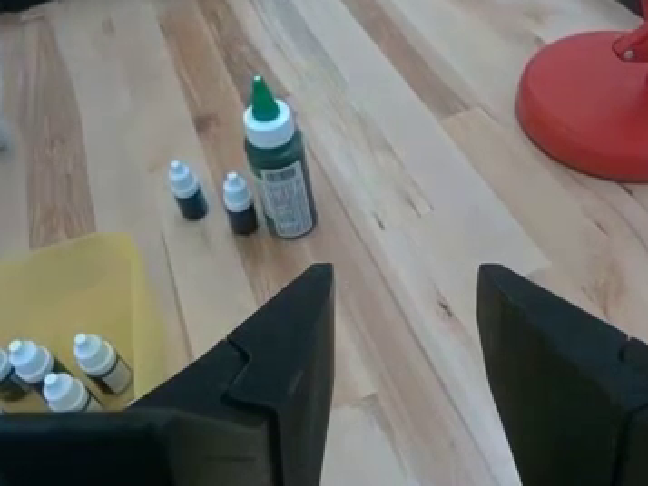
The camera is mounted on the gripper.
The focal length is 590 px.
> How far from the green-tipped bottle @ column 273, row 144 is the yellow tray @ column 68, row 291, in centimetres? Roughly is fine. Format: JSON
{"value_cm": 14}
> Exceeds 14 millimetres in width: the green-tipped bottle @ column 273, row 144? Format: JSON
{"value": true}
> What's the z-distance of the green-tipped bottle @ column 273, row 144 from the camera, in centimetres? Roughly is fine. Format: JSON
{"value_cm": 33}
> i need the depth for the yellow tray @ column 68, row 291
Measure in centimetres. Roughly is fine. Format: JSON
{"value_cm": 33}
